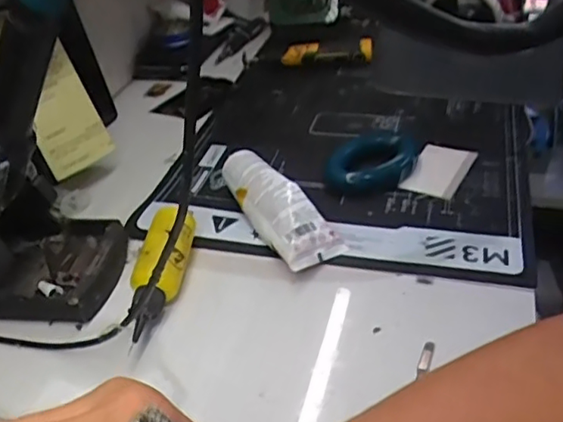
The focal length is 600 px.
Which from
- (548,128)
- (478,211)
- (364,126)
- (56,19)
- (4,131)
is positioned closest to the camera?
(56,19)

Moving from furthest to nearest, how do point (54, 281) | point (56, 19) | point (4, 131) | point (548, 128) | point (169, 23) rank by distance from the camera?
point (548, 128), point (169, 23), point (54, 281), point (4, 131), point (56, 19)

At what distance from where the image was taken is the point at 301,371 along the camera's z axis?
39.6 centimetres

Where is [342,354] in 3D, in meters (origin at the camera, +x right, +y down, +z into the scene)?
(0.041, 0.097, 0.405)

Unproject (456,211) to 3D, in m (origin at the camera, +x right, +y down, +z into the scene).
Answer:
(0.153, 0.000, 0.521)

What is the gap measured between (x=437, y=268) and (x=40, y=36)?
1.052ft

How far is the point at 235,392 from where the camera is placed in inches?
15.26

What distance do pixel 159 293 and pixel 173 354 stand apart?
46 mm

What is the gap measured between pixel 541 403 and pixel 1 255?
0.360 meters

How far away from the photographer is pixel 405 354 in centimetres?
40.4

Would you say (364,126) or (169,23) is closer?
(364,126)

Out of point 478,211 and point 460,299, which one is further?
point 478,211

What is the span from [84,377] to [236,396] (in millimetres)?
108

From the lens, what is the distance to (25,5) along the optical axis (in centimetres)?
34.4

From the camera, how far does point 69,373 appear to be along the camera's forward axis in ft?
1.337

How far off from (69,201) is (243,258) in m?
0.192

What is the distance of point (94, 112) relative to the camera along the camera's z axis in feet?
1.938

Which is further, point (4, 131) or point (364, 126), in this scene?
point (364, 126)

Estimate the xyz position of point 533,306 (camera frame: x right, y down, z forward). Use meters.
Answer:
(0.182, 0.069, 0.431)

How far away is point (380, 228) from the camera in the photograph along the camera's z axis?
500 mm

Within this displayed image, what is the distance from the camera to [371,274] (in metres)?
0.461

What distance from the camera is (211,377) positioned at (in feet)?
1.315

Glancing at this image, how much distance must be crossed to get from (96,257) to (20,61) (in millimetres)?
166
